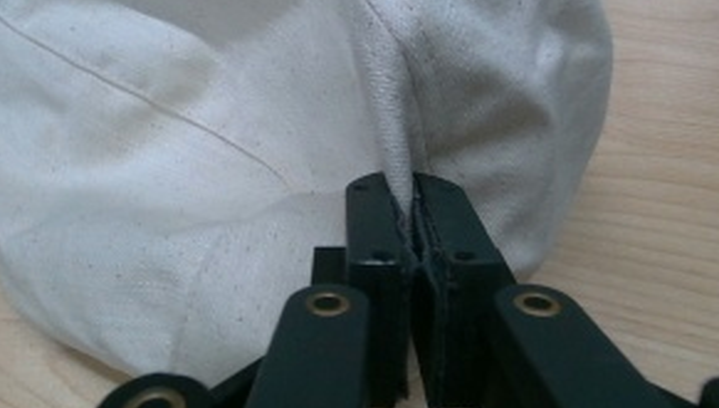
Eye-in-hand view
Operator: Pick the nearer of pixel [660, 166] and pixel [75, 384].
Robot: Pixel [75, 384].
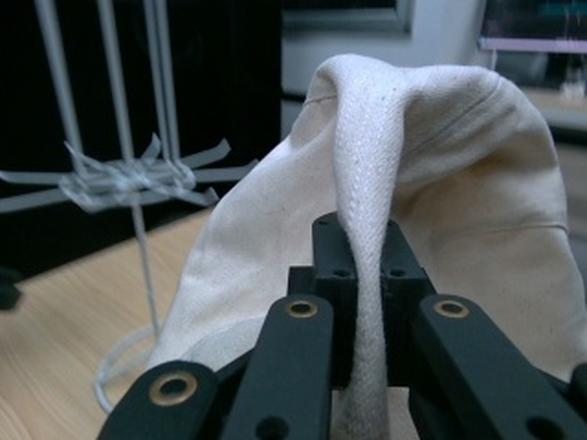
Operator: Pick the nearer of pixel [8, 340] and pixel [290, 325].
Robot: Pixel [290, 325].
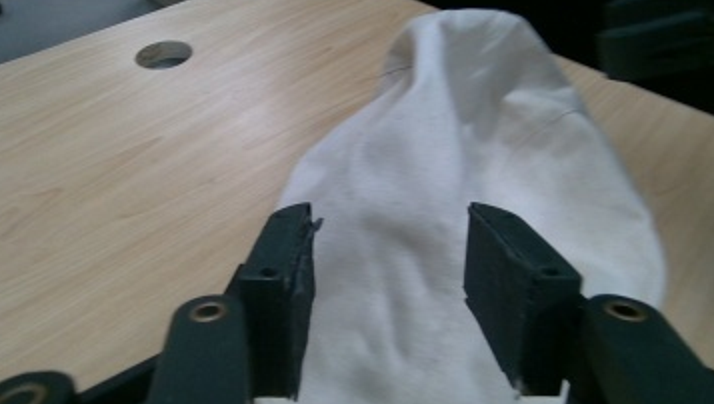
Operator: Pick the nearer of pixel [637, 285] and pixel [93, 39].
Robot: Pixel [637, 285].
